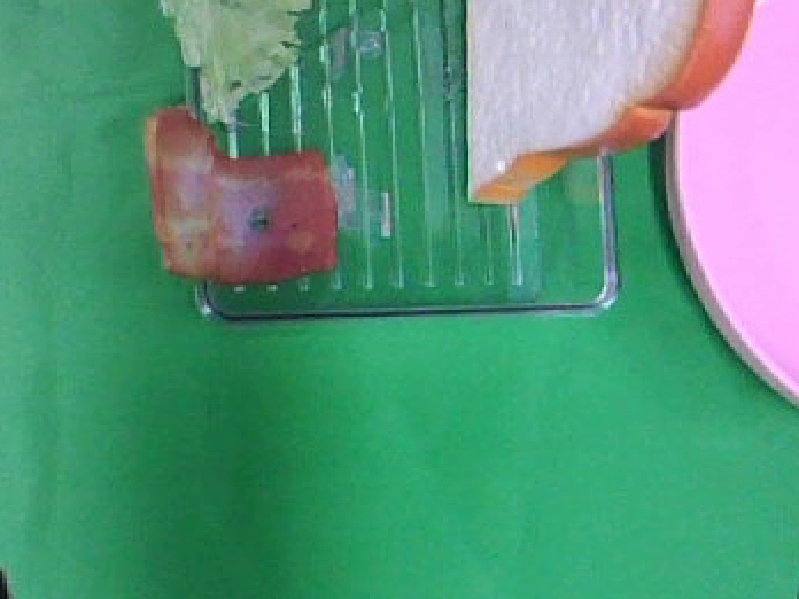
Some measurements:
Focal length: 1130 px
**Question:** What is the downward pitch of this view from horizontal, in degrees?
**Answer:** ~74°

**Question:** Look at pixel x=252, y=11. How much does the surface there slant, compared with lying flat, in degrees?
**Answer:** ~25°

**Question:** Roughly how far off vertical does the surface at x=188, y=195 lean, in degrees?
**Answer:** ~26°

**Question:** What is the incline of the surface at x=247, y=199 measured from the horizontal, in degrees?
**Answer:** ~6°

